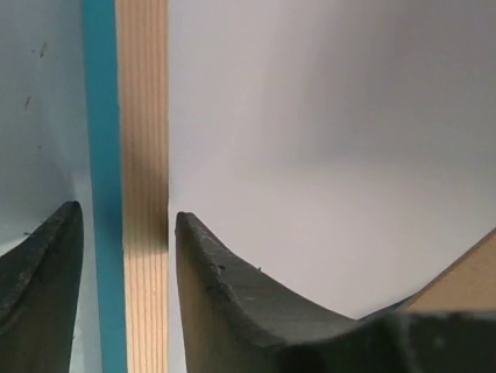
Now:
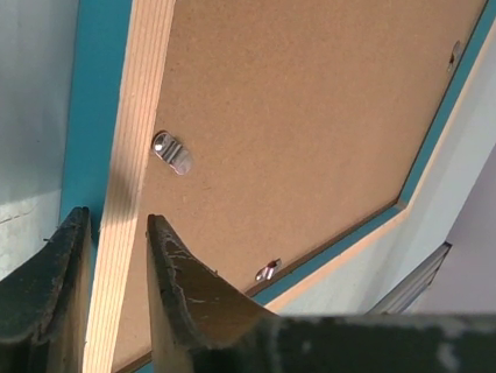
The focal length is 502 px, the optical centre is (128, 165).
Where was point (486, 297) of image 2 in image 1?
out of view
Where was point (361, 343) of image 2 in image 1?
on the gripper
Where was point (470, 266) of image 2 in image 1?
out of view
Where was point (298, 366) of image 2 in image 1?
on the gripper
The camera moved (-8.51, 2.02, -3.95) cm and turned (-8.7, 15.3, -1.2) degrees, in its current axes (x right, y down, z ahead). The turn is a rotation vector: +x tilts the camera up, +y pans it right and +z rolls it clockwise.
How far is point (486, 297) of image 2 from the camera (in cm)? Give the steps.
Same point in image 1: out of view, so can't triangulate
Depth by eye ≈ 76.2 cm
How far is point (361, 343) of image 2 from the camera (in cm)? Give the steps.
Same point in image 1: it moves with the camera, so can't triangulate
Depth by eye ≈ 3.3 cm
